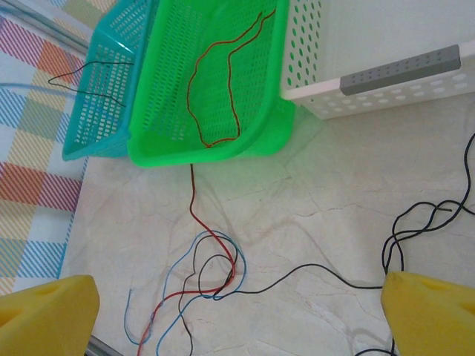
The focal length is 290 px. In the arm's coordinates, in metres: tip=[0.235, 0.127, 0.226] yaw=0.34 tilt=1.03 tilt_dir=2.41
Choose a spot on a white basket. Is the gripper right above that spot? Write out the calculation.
White basket: pixel (361, 55)
Going straight down, the gripper lands at: (396, 293)
Gap right in the image ≈ 0.016 m (measured parallel to the ground, though from here the point appears left of the landing spot)
Gap up in the image ≈ 0.247 m
Image right, in the arm's axes = (cos(yaw), sin(yaw)) = (cos(0.34), sin(0.34)) = (0.943, 0.333)
Image up, in the arm's axes = (-sin(yaw), cos(yaw)) = (-0.333, 0.943)
Move = gap right * image right + gap up * image up = 0.016 * (0.943, 0.333) + 0.247 * (-0.333, 0.943) = (-0.067, 0.238) m
Target = tip + move = (0.235, 0.127) + (-0.067, 0.238) = (0.168, 0.365) m
Distance to move = sqrt((-0.067)^2 + 0.238^2) = 0.247 m
Lined up (within 0.02 m)? 0.247 >= 0.02, so no
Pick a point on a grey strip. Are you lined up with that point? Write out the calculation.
Grey strip: pixel (441, 61)
Going straight down, the gripper lands at: (396, 293)
Gap right in the image ≈ 0.075 m
Gap up in the image ≈ 0.144 m
Image right, in the arm's axes = (cos(yaw), sin(yaw)) = (cos(0.34), sin(0.34)) = (0.943, 0.333)
Image up, in the arm's axes = (-sin(yaw), cos(yaw)) = (-0.333, 0.943)
Move = gap right * image right + gap up * image up = 0.075 * (0.943, 0.333) + 0.144 * (-0.333, 0.943) = (0.023, 0.161) m
Target = tip + move = (0.235, 0.127) + (0.023, 0.161) = (0.258, 0.288) m
Distance to move = sqrt(0.023^2 + 0.161^2) = 0.163 m
Lined up (within 0.02 m)? 0.163 >= 0.02, so no
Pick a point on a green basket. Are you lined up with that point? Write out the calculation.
Green basket: pixel (164, 139)
Going straight down, the gripper lands at: (396, 293)
Gap right in the image ≈ -0.279 m
Gap up in the image ≈ 0.233 m
Image right, in the arm's axes = (cos(yaw), sin(yaw)) = (cos(0.34), sin(0.34)) = (0.943, 0.333)
Image up, in the arm's axes = (-sin(yaw), cos(yaw)) = (-0.333, 0.943)
Move = gap right * image right + gap up * image up = -0.279 * (0.943, 0.333) + 0.233 * (-0.333, 0.943) = (-0.341, 0.127) m
Target = tip + move = (0.235, 0.127) + (-0.341, 0.127) = (-0.106, 0.254) m
Distance to move = sqrt((-0.341)^2 + 0.127^2) = 0.364 m
Lined up (within 0.02 m)? 0.364 >= 0.02, so no
